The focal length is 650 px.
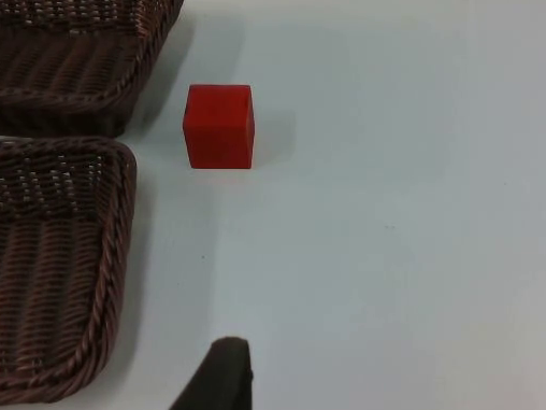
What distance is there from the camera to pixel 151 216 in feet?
1.655

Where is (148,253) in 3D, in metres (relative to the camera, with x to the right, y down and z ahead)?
(-0.091, 0.036, 0.482)

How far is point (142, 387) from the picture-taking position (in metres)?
0.415

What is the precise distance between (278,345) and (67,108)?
23.7cm

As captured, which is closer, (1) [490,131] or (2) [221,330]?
(2) [221,330]

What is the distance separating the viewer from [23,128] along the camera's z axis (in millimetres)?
548

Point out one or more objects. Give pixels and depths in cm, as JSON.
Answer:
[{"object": "red cube", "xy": [218, 125], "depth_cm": 49.6}]

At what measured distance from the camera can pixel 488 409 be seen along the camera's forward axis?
0.393 metres

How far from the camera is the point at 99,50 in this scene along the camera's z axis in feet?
2.024

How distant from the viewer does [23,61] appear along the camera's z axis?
61.2cm

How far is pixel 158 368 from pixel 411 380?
160 millimetres

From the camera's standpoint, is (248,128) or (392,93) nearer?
(248,128)

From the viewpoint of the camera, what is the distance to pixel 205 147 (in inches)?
20.27

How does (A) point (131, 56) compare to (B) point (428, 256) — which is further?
(A) point (131, 56)

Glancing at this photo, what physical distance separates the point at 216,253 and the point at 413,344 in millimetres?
153

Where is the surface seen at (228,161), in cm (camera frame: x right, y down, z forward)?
(-3.6, -3.5, 52.6)

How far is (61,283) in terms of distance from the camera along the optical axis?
1.489ft

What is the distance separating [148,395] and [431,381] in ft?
0.575
